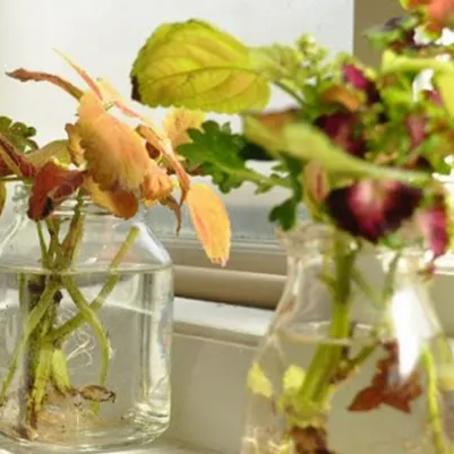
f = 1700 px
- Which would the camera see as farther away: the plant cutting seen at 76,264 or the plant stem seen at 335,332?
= plant cutting
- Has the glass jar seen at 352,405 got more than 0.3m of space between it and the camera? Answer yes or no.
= yes
